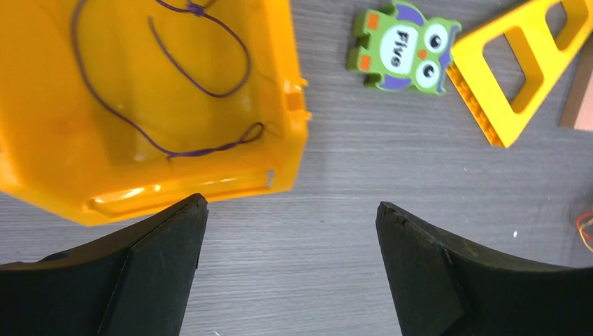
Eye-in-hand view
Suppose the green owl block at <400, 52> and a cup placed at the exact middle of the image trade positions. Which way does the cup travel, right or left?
Right.
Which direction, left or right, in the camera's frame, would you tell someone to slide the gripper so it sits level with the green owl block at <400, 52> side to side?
Right.
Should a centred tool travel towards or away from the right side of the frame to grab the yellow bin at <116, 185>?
Away from.
